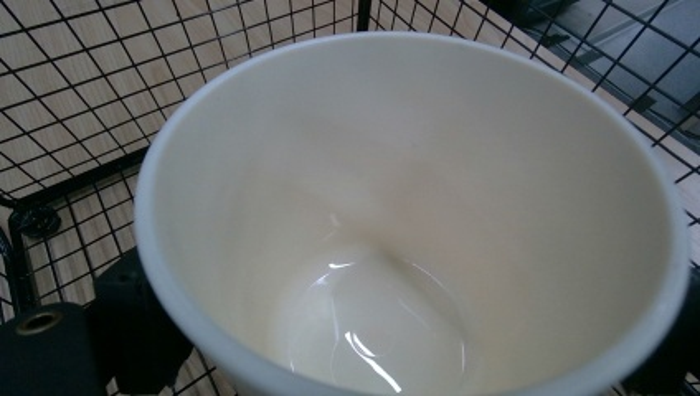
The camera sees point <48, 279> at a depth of 15.4 centimeters.
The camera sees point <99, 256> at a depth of 16.2 centimeters.
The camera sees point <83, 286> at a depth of 15.5 centimeters.
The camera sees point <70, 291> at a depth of 15.3 centimeters.
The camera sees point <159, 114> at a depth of 20.8 centimeters.
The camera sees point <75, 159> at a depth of 19.0 centimeters.
